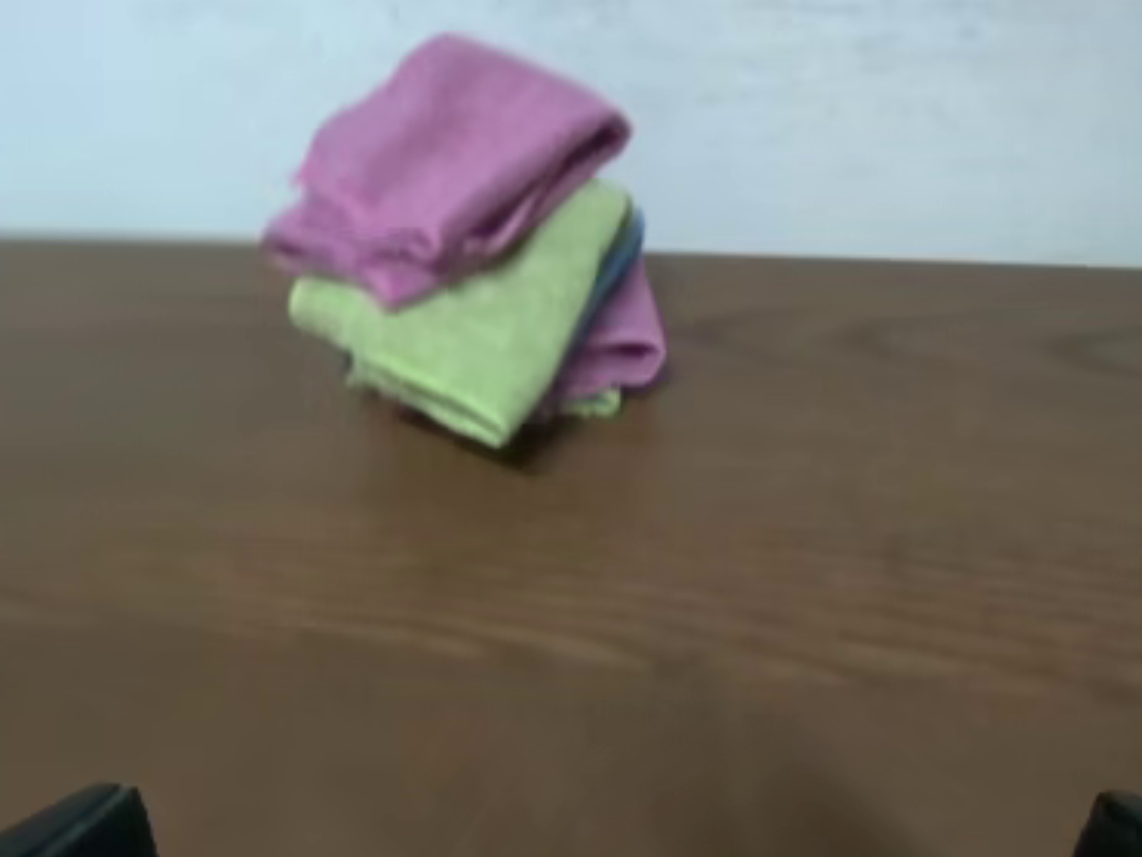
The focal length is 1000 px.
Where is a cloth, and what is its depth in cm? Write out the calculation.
Location: (449, 161)
Endpoints: (314, 275), (549, 72)
Apparent size = √((549 - 314)² + (275 - 72)²) = 311 px
Real size ≈ 15.0 cm
Depth = focal length · real size / apparent size = 1000 · 15.0 / 311 = 48.2 cm
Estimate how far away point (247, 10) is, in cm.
62.4
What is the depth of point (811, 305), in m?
0.589
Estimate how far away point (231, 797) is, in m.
0.338
